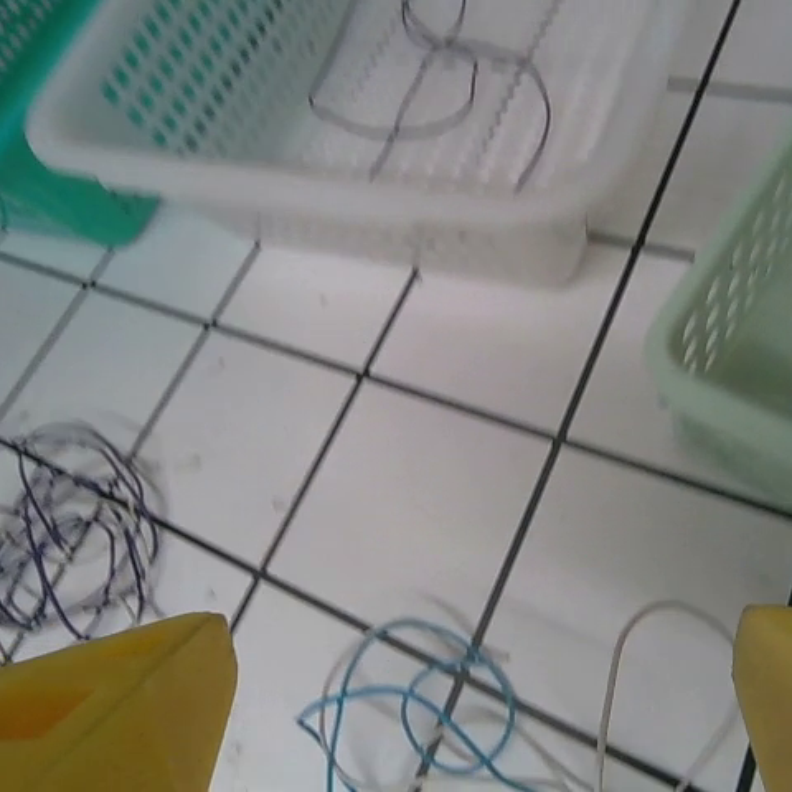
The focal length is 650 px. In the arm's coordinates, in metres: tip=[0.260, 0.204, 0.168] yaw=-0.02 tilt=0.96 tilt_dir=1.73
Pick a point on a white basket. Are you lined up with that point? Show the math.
White basket: pixel (355, 183)
Where the gripper would land, going straight down: (592, 696)
Error right in the image ~ -0.052 m
Error up in the image ~ 0.149 m
Image right, in the arm's axes = (cos(yaw), sin(yaw)) = (cos(-0.02), sin(-0.02)) = (1.000, -0.020)
Image up, in the arm's axes = (-sin(yaw), cos(yaw)) = (0.020, 1.000)
Move = error right * image right + error up * image up = -0.052 * (1.000, -0.020) + 0.149 * (0.020, 1.000) = (-0.049, 0.150) m
Goal = tip + move = (0.260, 0.204) + (-0.049, 0.150) = (0.211, 0.354) m
Length of the move = sqrt((-0.049)**2 + 0.150**2) = 0.158 m
Lined up (within 0.02 m)? 0.158 >= 0.02, so no
